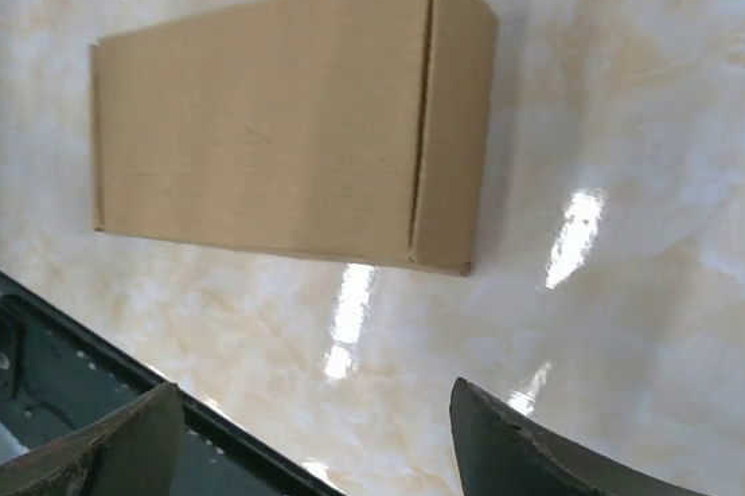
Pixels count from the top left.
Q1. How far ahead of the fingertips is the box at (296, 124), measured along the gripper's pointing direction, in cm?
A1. 9.5 cm.

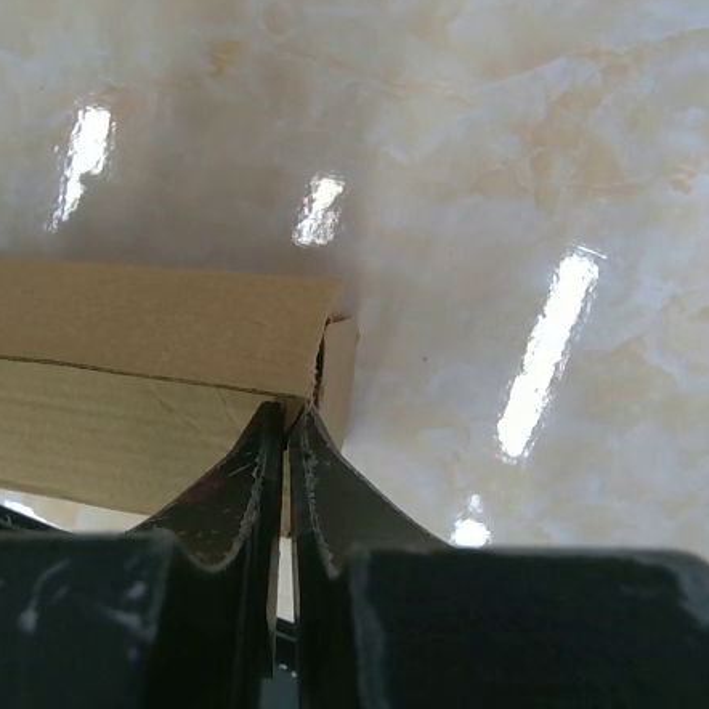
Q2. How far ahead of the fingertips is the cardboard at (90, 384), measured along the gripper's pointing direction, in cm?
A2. 1.1 cm.

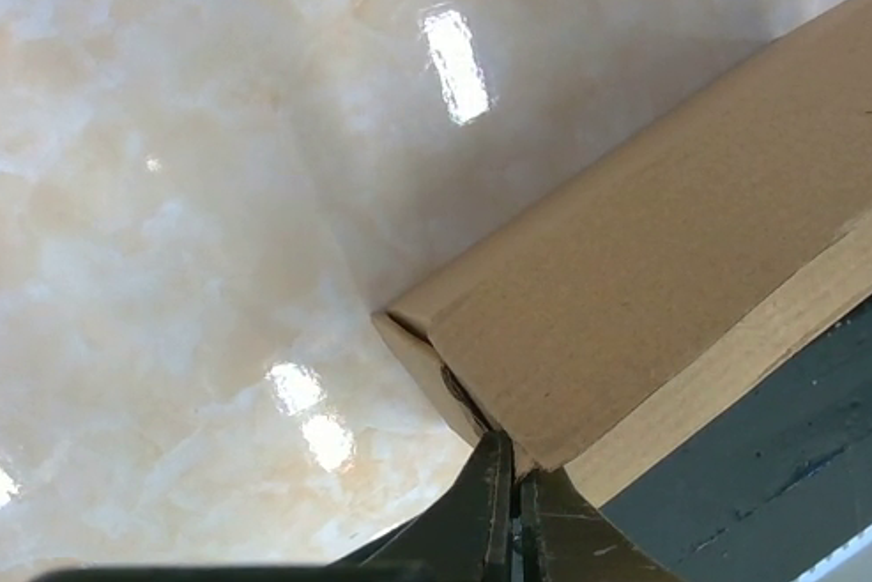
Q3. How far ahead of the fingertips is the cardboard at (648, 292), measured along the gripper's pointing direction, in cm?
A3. 2.2 cm.

